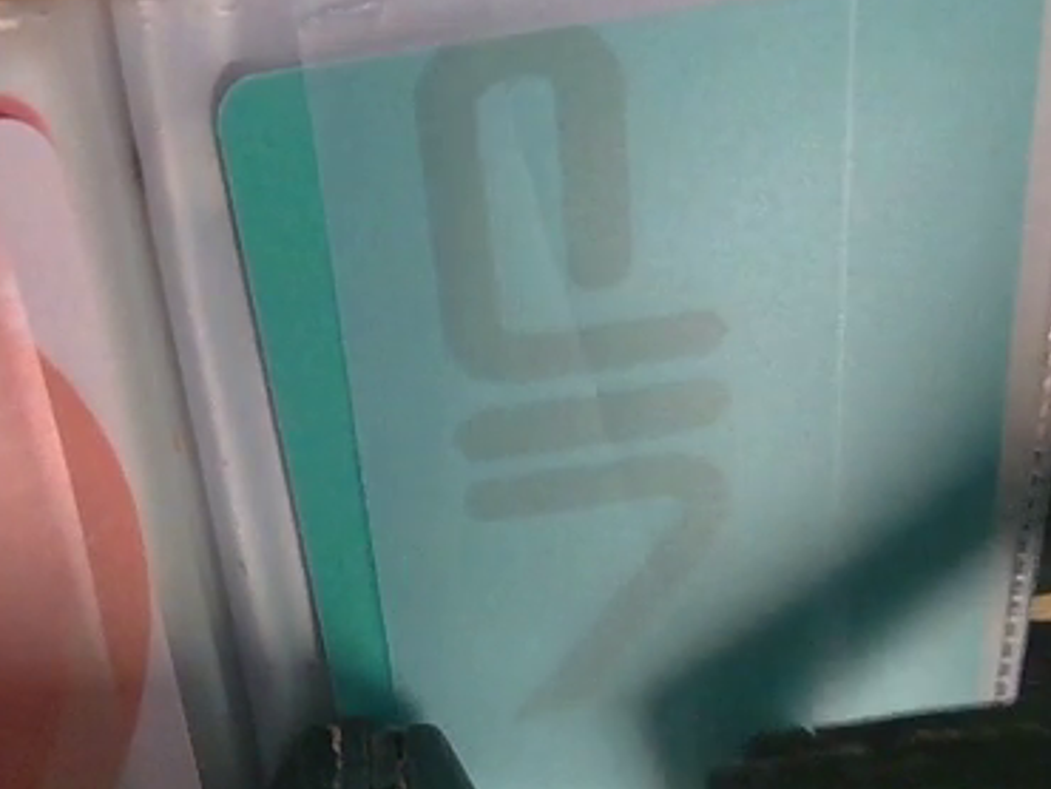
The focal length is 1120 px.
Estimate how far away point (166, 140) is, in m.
0.071
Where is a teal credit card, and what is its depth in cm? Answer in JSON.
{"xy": [637, 302], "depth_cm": 8.1}
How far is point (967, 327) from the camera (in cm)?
8.4
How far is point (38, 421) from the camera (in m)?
0.069
